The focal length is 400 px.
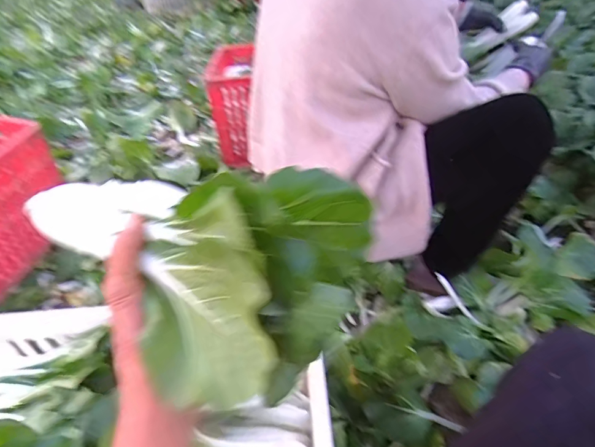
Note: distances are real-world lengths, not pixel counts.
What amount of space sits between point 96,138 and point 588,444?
68.35 inches

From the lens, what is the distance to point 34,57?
7.356 ft

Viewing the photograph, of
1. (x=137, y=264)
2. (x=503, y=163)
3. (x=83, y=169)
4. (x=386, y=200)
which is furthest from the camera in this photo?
(x=83, y=169)

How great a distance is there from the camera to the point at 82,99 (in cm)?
177.1

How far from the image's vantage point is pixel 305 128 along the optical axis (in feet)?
2.261

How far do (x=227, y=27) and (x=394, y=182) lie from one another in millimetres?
2239

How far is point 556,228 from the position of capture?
1.090 m

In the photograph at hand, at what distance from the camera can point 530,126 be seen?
0.705 meters

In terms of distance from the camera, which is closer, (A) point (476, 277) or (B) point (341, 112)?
(B) point (341, 112)

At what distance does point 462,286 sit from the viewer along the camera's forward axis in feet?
2.809

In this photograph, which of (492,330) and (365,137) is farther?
(492,330)

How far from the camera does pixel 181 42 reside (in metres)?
2.412

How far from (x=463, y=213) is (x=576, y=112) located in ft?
1.919

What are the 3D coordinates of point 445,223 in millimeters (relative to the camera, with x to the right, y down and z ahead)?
(371, -1, 992)

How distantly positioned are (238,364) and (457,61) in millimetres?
591

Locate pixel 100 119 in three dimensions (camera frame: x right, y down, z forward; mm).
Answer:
(-809, -426, 1626)

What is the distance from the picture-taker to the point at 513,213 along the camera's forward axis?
3.427 ft

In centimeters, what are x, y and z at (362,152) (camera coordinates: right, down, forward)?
(10.9, -11.8, 66.3)

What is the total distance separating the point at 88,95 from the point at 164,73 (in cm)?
39.4

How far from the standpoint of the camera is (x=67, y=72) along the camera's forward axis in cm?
199.7

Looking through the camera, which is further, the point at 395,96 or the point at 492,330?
the point at 492,330

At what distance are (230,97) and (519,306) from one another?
0.931 metres

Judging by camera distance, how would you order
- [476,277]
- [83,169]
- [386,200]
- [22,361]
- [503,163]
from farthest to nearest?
[83,169]
[476,277]
[503,163]
[386,200]
[22,361]
